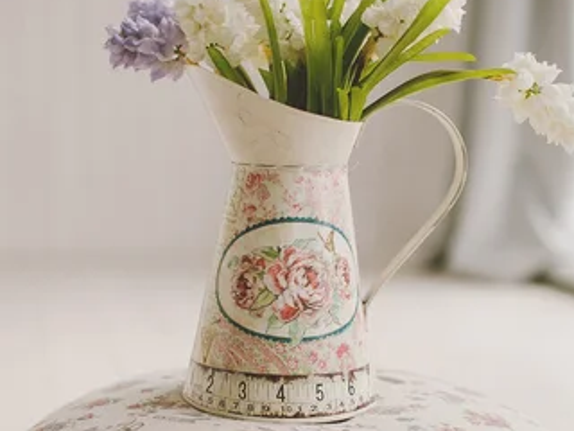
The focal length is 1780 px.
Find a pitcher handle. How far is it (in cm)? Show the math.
Position in the image: (440, 207)
Edges: (366, 309), (456, 126)
Apparent span = sqrt((456 - 366)^2 + (309 - 126)^2) = 204 px
Real span: about 11.5 cm
Distance = focal length * real span / apparent span = 1780 * 11.5 / 204 = 100.3 cm
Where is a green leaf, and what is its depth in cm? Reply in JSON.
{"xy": [304, 9], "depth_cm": 93.1}
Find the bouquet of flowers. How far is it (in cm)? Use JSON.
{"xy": [343, 35], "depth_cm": 94.9}
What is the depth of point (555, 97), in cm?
96.5
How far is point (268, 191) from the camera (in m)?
0.956
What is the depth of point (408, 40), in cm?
93.9
